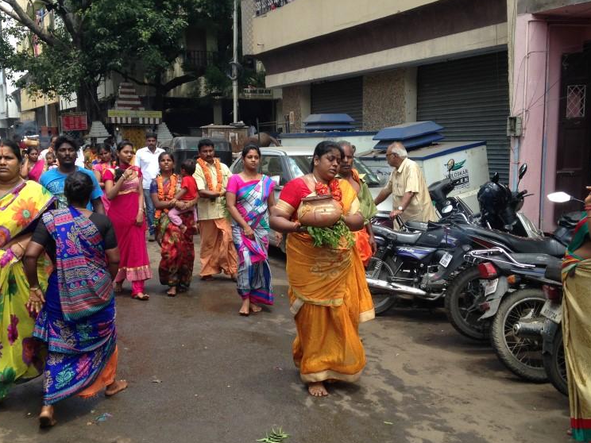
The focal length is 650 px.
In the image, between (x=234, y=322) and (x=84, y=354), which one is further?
(x=234, y=322)

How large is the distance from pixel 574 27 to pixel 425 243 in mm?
5462

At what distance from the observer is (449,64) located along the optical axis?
1321 centimetres

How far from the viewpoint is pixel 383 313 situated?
21.8ft

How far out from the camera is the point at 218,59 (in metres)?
25.8

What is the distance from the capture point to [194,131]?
80.5 feet

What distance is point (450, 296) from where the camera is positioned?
18.3ft

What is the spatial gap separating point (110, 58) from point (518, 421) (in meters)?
20.6

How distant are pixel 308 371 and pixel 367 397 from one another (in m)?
0.43

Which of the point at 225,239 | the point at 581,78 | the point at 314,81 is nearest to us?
the point at 225,239

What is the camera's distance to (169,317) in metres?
6.28

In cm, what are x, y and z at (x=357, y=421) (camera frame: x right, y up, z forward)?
(38, -122, 393)

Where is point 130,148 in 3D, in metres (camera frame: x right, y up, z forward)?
(-1.81, 0.81, 7.09)

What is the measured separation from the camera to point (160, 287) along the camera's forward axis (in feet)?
24.9

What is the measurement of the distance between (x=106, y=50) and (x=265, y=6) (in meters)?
5.90

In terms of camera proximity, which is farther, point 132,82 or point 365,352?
point 132,82

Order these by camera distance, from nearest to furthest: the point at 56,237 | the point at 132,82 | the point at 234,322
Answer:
the point at 56,237
the point at 234,322
the point at 132,82

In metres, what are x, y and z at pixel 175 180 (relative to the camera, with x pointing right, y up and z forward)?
(-1.39, 0.47, 7.46)

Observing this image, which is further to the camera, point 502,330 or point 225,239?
point 225,239

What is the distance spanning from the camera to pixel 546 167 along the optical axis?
9.93 m

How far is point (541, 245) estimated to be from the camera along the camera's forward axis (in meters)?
5.32

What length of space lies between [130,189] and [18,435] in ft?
11.6

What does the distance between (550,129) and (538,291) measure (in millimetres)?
5797
